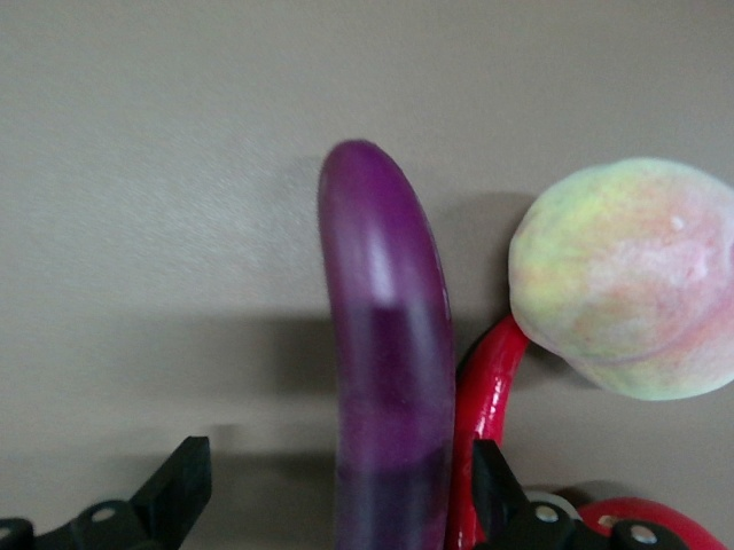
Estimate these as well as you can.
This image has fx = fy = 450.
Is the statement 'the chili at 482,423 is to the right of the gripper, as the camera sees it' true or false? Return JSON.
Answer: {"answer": "true"}
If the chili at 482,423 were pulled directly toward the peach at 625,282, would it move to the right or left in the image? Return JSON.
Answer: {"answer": "right"}
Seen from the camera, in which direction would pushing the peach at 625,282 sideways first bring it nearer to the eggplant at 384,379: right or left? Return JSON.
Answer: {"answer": "left"}
